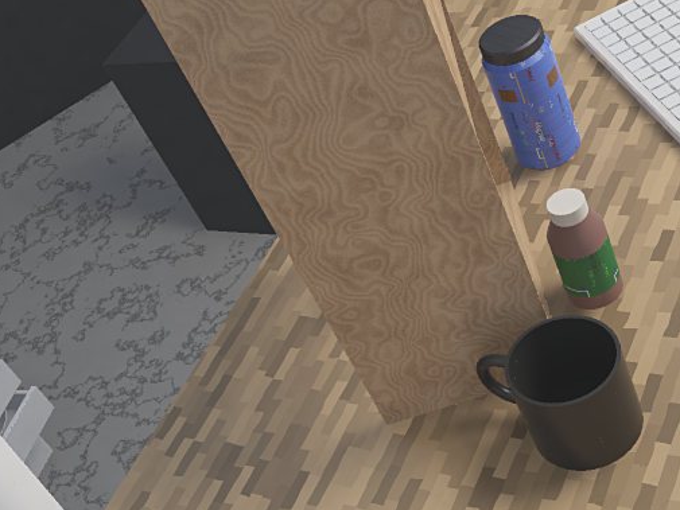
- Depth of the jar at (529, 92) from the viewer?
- The camera is 1025 millimetres from the jar at (529, 92).
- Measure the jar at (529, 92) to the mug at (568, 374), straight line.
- They're about 276 millimetres apart.
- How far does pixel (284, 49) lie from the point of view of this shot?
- Roughly 705 millimetres from the viewpoint.
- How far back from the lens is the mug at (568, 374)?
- About 887 millimetres.
